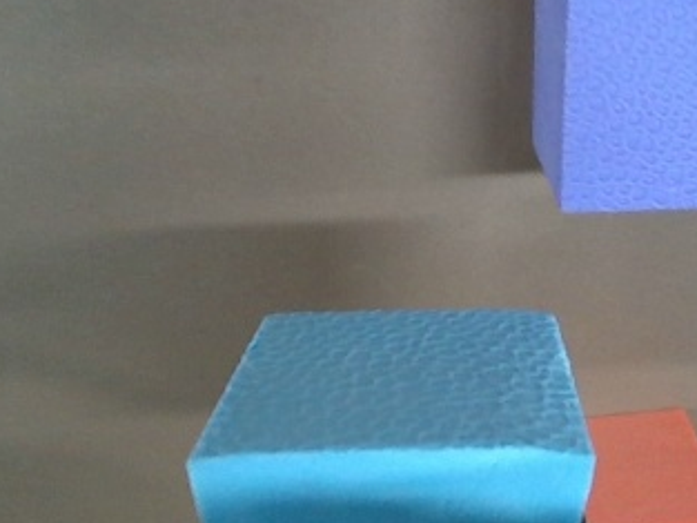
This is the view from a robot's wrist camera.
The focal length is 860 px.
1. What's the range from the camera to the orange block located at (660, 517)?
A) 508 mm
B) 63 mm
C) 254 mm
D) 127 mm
C) 254 mm
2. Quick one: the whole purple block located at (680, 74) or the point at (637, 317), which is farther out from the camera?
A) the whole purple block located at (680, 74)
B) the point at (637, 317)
B) the point at (637, 317)
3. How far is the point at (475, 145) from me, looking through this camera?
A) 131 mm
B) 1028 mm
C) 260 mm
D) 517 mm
C) 260 mm
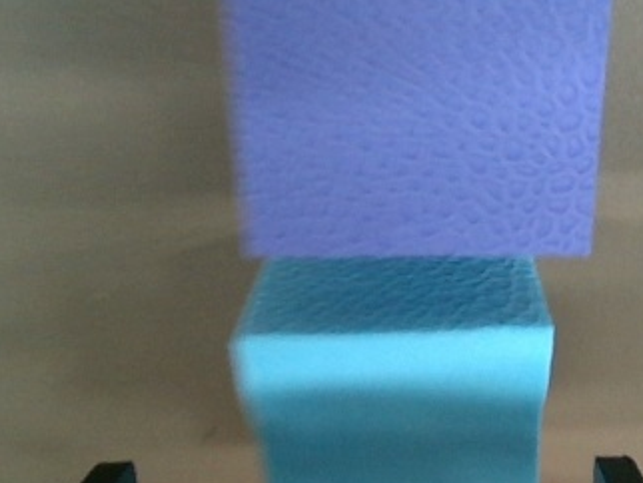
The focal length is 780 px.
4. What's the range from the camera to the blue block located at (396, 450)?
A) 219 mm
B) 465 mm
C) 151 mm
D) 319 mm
C) 151 mm
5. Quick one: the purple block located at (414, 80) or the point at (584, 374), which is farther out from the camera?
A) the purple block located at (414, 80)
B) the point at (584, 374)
B) the point at (584, 374)
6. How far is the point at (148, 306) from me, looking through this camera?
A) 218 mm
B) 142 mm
A) 218 mm
